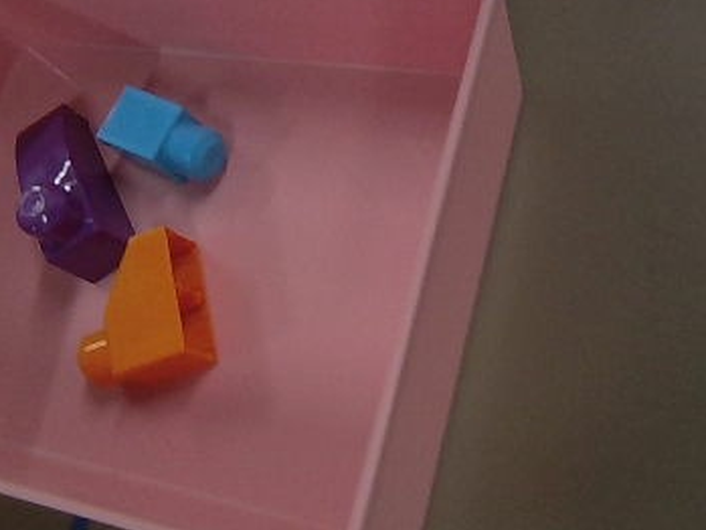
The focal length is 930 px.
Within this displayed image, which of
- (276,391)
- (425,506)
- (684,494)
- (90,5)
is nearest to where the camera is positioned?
(684,494)

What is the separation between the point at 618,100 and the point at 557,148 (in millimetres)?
35

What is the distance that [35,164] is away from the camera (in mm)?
475

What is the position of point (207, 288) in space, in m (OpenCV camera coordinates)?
(-0.071, 0.011, 0.464)

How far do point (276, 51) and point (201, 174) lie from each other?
7.7 cm

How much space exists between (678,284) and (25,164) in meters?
0.320

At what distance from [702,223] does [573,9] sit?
12.5 cm

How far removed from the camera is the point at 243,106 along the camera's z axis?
48.8 cm

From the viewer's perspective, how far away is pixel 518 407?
1.290 feet

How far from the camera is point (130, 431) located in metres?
0.455

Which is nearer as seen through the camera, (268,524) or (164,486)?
(268,524)

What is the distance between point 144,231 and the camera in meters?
0.487

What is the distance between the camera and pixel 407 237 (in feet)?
1.423

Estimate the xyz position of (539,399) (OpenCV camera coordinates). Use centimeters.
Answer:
(7.8, 5.7, 39.1)

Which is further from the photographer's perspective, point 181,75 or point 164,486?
point 181,75

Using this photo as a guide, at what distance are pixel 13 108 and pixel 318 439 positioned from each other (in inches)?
10.74

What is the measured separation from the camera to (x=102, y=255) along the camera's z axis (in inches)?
18.32

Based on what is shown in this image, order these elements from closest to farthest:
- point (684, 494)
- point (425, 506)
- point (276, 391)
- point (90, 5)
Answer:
point (684, 494)
point (425, 506)
point (276, 391)
point (90, 5)

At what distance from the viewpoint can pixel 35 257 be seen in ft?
1.659

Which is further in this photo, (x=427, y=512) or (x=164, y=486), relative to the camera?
(x=164, y=486)

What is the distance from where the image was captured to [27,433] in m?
0.474

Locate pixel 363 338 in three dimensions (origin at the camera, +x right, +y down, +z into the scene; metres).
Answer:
(0.005, 0.033, 0.426)

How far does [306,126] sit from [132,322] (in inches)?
5.05
